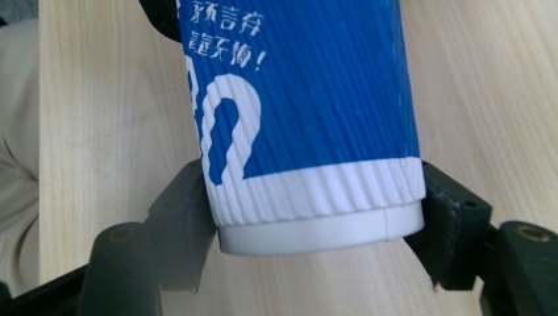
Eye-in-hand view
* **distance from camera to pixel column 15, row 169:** 11.2 in.
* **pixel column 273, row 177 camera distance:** 2.4 in.
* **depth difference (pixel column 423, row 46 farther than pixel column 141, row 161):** 1.1 in.
